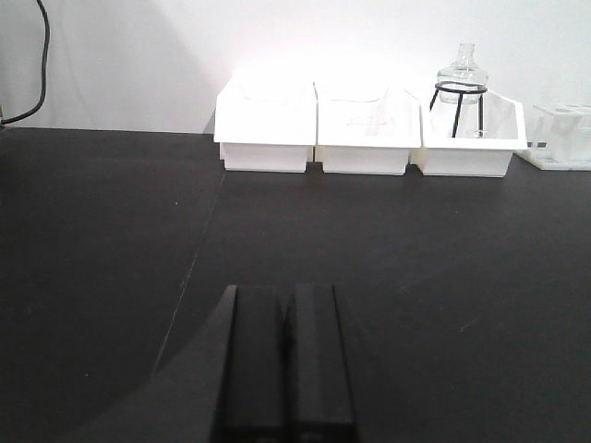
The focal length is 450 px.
Q: How much distance separates the camera from the black stand at (457,113)?
A: 27.6 inches
Q: What distance separates the spot at pixel (568,327) from the camera?
A: 15.3 inches
Q: What is the distance between the camera and the spot at pixel (342,319)?
A: 3.9 inches
Q: How far is the black stand at (457,113) from the spot at pixel (297,371)?
A: 27.3 inches
Q: What is the true 3D distance from the spot at pixel (47,339) to the spot at pixel (342,319)?
A: 13.1 inches
Q: Which of the spot at pixel (47,339) and the spot at pixel (254,315) is at the greater distance from the camera?
A: The spot at pixel (47,339)
